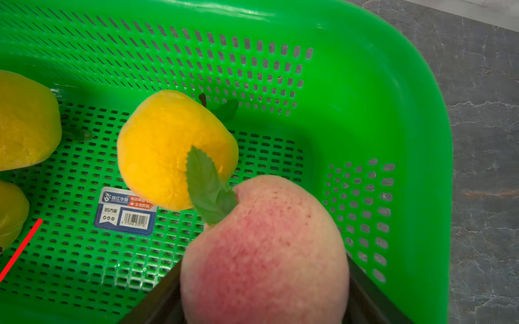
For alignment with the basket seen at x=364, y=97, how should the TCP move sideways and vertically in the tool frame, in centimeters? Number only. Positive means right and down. [+5.6, -7.0]
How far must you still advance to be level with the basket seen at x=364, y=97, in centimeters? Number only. 4.4
